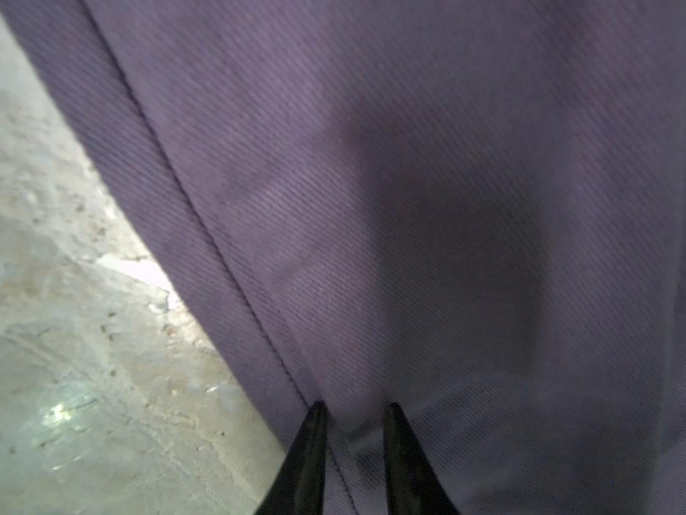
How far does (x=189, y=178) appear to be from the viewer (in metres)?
0.06

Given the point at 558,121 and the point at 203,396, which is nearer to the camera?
the point at 558,121

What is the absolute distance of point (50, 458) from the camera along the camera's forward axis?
8.0cm

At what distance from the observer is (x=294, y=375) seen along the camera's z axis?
0.09 metres

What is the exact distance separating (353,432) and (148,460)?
0.06m

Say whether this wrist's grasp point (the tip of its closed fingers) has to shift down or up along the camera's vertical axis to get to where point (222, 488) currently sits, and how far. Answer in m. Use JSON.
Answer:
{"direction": "down", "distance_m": 0.022}

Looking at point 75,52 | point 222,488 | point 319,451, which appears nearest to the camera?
point 75,52

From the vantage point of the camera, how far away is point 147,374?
0.260ft

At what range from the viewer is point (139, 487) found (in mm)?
90

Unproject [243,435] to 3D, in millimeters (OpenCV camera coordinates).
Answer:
(-32, 53, 93)

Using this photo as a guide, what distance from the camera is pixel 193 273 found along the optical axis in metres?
0.07

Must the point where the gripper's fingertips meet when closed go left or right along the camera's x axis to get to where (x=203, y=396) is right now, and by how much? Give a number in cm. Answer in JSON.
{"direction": "left", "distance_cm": 4.2}

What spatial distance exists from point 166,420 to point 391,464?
0.215ft

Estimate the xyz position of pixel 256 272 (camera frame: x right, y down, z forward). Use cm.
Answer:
(-2.2, 0.4, 7.3)

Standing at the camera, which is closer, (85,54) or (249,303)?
(85,54)

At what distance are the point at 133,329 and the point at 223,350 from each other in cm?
2.3

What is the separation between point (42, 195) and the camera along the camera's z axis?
6.2cm

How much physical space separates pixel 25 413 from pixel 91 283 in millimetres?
39

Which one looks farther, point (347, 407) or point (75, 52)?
point (347, 407)

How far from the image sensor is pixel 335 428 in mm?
94

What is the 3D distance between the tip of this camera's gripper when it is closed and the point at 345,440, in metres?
0.008

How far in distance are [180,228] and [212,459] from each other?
0.07 metres

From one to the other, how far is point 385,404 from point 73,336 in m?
0.09

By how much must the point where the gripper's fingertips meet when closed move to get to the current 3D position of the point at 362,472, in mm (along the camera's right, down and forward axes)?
(6, 23, 9)

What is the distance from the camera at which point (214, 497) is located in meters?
0.10

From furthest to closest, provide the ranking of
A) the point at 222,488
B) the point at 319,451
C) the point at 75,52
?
the point at 222,488, the point at 319,451, the point at 75,52

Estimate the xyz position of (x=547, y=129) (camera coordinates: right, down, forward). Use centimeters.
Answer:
(4.7, -2.7, 6.6)
